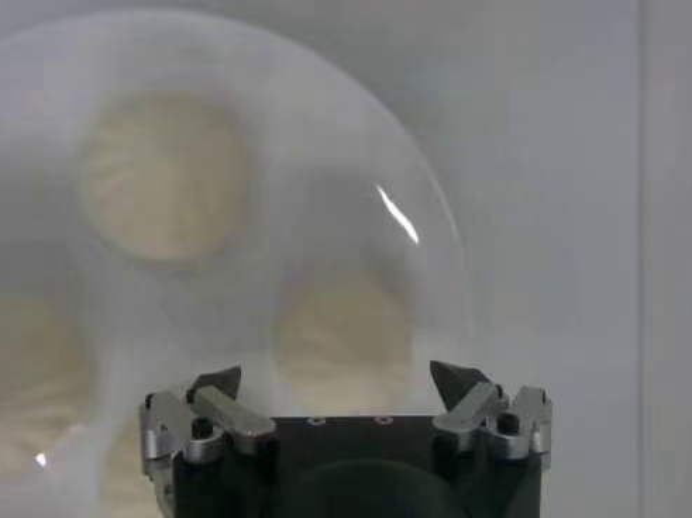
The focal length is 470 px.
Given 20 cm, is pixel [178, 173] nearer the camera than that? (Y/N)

N

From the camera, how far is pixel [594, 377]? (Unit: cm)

35.8

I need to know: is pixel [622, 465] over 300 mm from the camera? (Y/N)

Y

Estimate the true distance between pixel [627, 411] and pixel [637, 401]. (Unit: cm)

1.3

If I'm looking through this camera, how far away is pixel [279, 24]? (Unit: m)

0.269

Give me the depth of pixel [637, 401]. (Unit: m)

0.376

